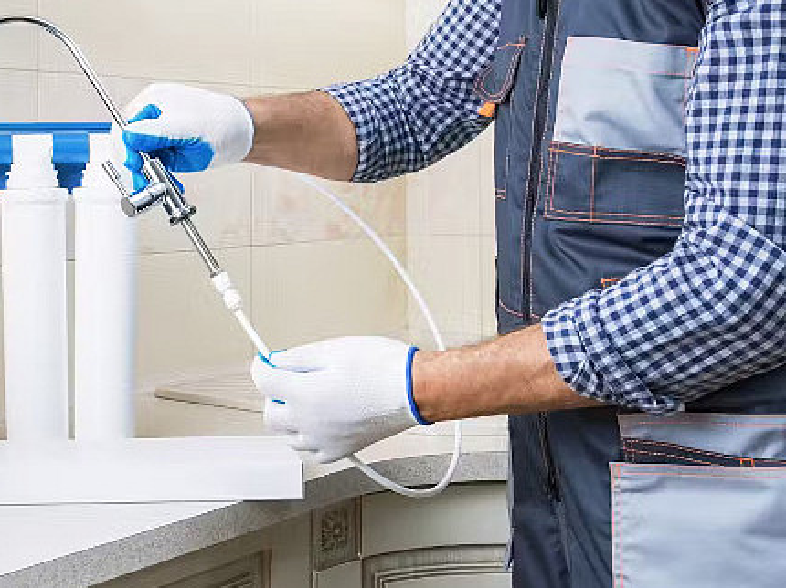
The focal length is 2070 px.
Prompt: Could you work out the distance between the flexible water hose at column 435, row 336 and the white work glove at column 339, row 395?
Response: Somewhere around 0.24m.

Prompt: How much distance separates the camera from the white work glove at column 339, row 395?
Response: Maybe 1.68m.

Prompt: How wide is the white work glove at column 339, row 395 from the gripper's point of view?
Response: Maybe 0.10m.

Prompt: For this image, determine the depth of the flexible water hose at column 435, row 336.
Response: Close to 1.90m.

